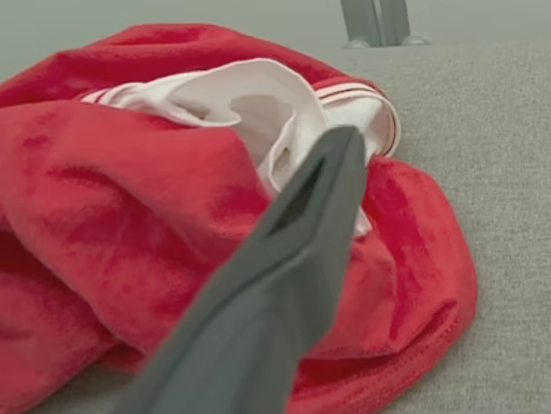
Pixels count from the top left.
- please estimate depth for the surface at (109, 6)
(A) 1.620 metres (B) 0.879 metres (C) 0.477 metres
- (B)
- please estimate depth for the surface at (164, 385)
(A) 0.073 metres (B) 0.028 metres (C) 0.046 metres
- (A)
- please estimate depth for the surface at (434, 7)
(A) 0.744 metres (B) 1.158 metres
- (A)
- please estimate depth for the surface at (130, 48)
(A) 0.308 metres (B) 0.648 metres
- (A)
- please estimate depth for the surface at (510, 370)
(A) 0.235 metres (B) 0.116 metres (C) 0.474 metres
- (A)
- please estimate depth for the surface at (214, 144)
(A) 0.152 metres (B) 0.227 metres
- (B)
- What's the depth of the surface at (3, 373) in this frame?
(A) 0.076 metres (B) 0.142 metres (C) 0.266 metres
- (C)
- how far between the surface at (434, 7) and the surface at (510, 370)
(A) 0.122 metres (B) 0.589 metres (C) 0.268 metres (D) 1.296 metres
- (B)
